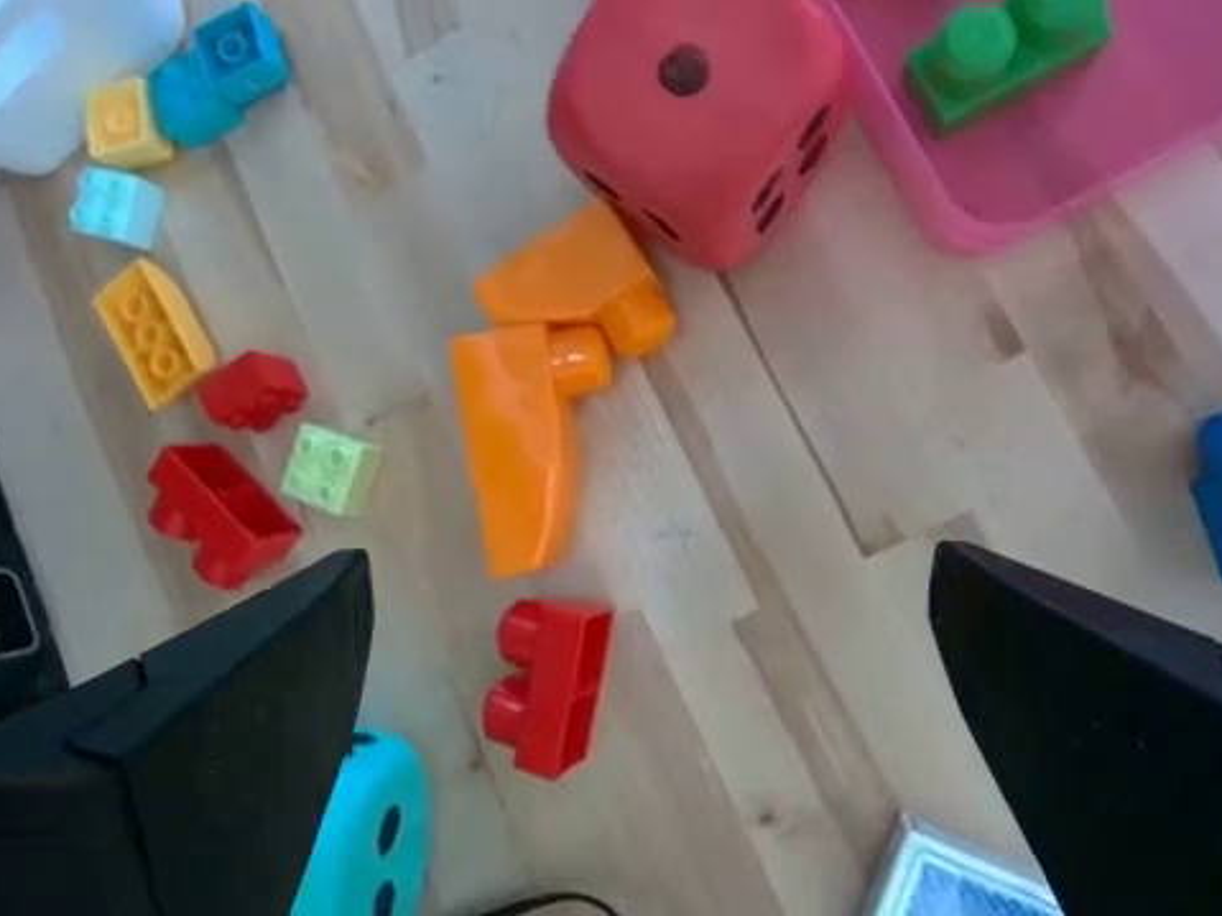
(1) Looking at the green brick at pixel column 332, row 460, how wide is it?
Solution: 3.7 centimetres
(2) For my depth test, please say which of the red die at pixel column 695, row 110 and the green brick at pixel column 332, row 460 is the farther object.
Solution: The green brick
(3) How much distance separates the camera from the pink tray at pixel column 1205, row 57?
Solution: 29.7 centimetres
